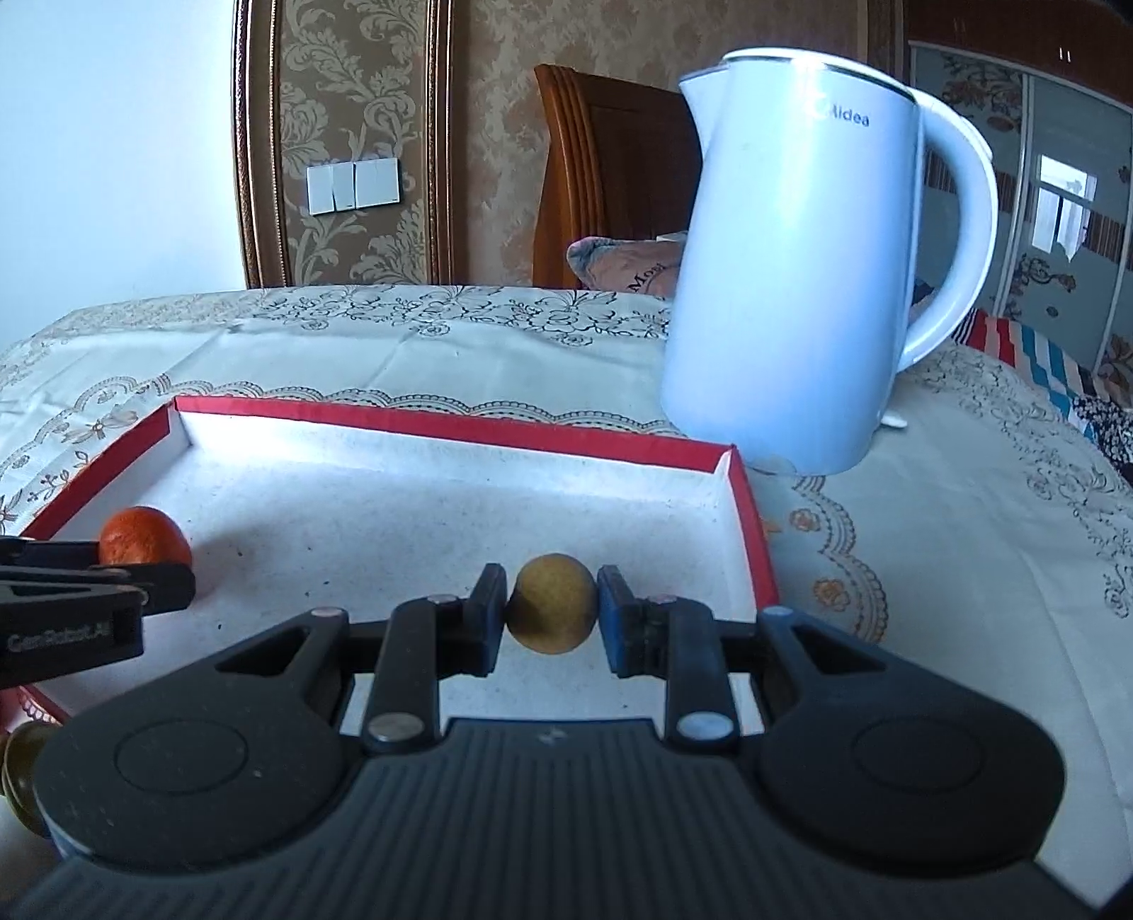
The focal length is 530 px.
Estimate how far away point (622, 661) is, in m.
0.098
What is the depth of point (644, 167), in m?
1.123
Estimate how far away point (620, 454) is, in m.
0.237
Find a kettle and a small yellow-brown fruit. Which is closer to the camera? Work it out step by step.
Kettle: at (801, 269), depth ~ 23.8 cm
Small yellow-brown fruit: at (553, 601), depth ~ 12.3 cm
Compare the depths: 12.3 < 23.8
Closer to the camera: small yellow-brown fruit
